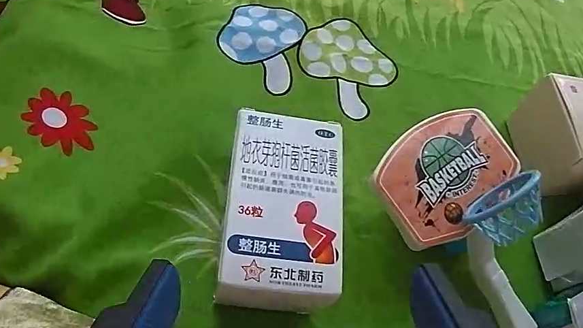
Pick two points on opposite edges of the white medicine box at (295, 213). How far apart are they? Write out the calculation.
Real size ≈ 4.0 cm
Edges: (225, 205), (342, 219)
Size in pixels = √((342 − 225)² + (219 − 205)²) = 118 px
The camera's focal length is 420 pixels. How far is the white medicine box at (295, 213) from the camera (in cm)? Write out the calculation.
Depth = focal length × real size / size in pixels = 420 × 4.0 / 118 = 14.2 cm
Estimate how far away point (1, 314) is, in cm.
11.3
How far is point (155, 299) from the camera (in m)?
0.10
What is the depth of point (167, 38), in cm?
21.1
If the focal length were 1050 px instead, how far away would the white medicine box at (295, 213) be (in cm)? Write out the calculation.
Depth = focal length × real size / size in pixels = 1050 × 4.0 / 118 = 35.6 cm
